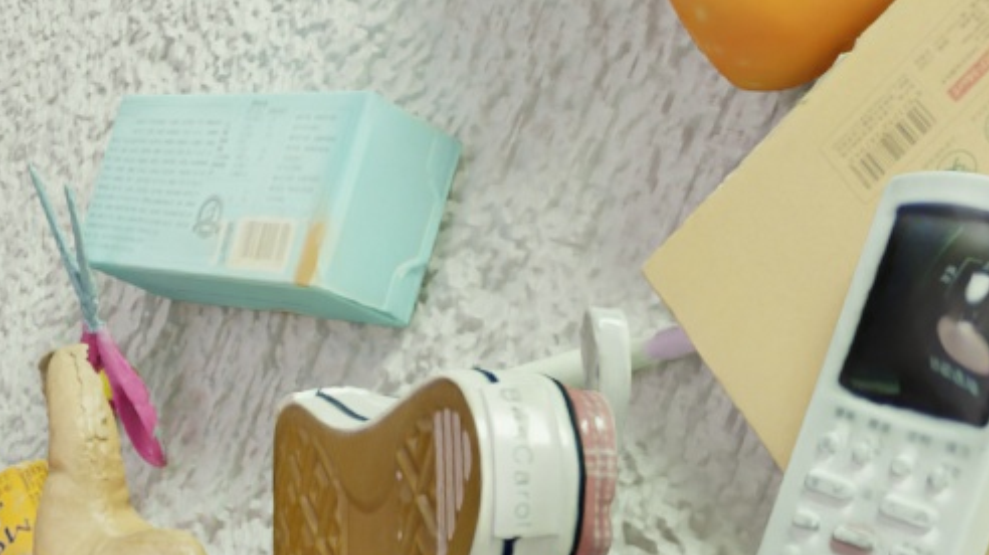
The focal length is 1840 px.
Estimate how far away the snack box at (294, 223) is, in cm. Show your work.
Opposite edges: (96, 174), (444, 216)
Real size across the line of sight ≈ 13.7 cm
Apparent size = √((444 − 96)² + (216 − 174)²) = 351 px
Depth = focal length × real size ÷ apparent size = 1840 × 13.7 ÷ 351 = 71.8 cm
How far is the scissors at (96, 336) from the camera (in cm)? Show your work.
Opposite edges: (35, 172), (150, 466)
Real size across the line of sight ≈ 13.1 cm
Apparent size = √((150 − 35)² + (466 − 172)²) = 316 px
Depth = focal length × real size ÷ apparent size = 1840 × 13.1 ÷ 316 = 76.3 cm
